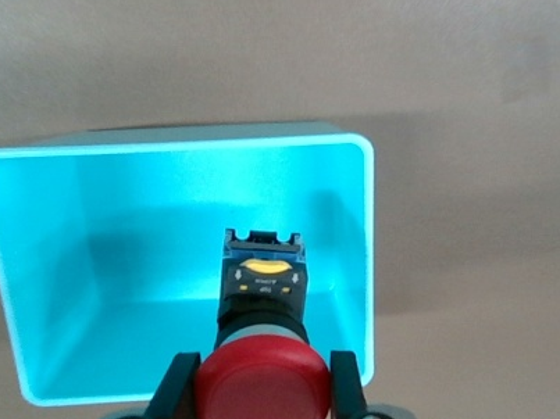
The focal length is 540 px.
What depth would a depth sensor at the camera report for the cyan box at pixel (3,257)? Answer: Looking through the camera, the cyan box at pixel (3,257) is about 205 millimeters away.
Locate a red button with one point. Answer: (263,401)
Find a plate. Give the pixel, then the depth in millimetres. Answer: I don't see the plate anywhere in the frame.
